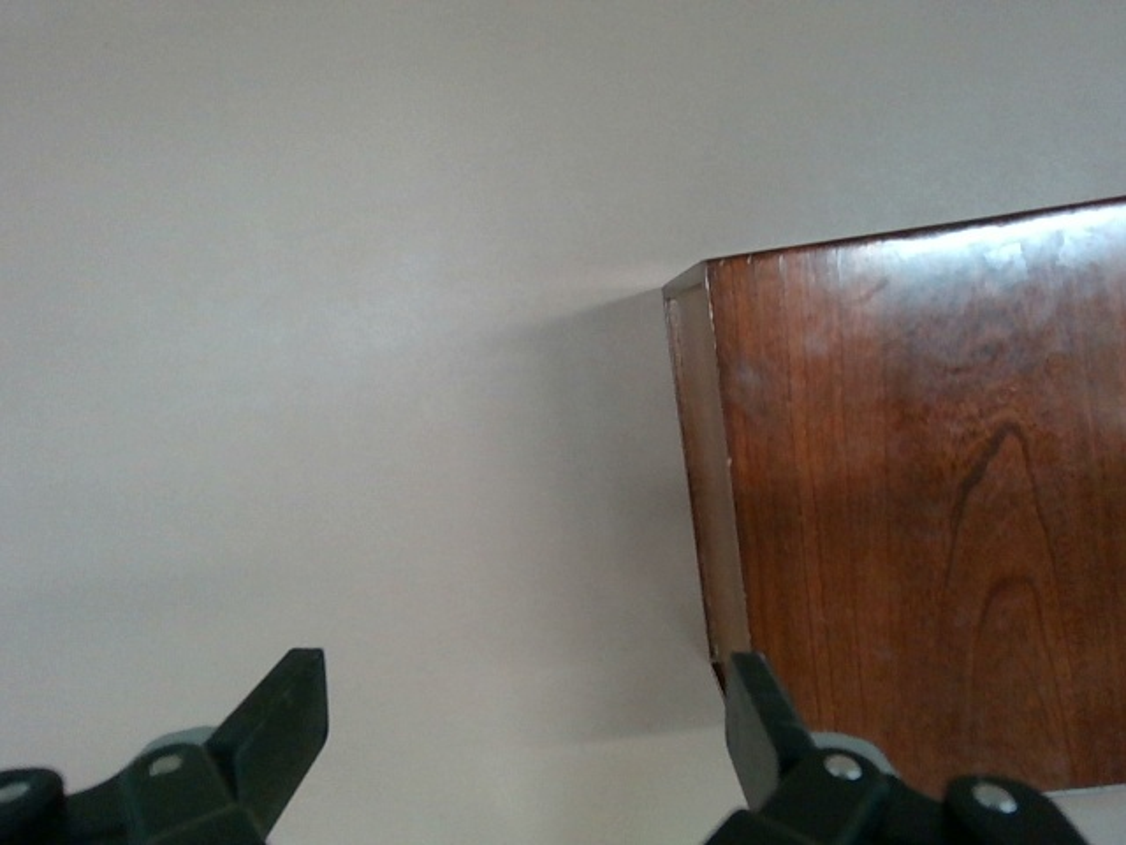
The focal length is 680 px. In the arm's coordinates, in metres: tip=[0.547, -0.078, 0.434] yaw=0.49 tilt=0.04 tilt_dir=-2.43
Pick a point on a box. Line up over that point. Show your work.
Box: pixel (913, 493)
Spot straight below the gripper: (575, 453)
Offset right in the picture ≈ 0.197 m
Offset up in the picture ≈ 0.002 m
Picture right, in the arm's axes = (cos(yaw), sin(yaw)) = (cos(0.49), sin(0.49)) = (0.882, 0.471)
Picture up, in the arm's axes = (-sin(yaw), cos(yaw)) = (-0.471, 0.882)
Move = offset right × picture right + offset up × picture up = 0.197 × (0.882, 0.471) + 0.002 × (-0.471, 0.882) = (0.173, 0.095) m
Goal = tip + move = (0.547, -0.078) + (0.173, 0.095) = (0.720, 0.017) m
Distance to move = √(0.173² + 0.095²) = 0.197 m
Lined up to begin with (within 0.02 m)? 0.197 ≥ 0.02, so no
